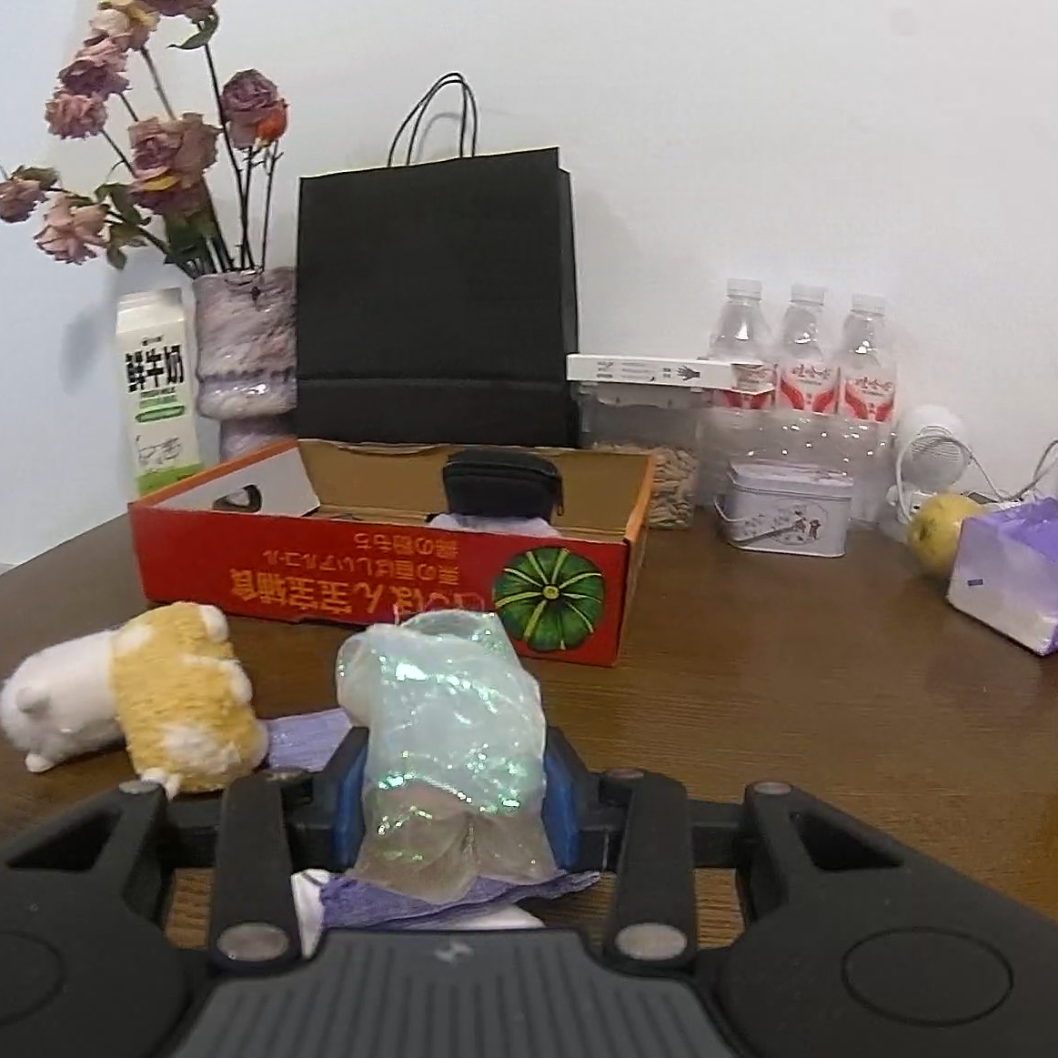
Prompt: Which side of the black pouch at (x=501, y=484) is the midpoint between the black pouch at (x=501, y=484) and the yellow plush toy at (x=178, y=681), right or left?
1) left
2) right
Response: 1)

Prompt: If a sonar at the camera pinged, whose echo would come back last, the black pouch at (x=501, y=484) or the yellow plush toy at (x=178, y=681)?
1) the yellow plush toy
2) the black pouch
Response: 2)

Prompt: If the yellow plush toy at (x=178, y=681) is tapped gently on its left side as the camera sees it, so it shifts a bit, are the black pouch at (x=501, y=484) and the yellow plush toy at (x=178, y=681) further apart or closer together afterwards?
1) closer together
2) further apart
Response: 1)

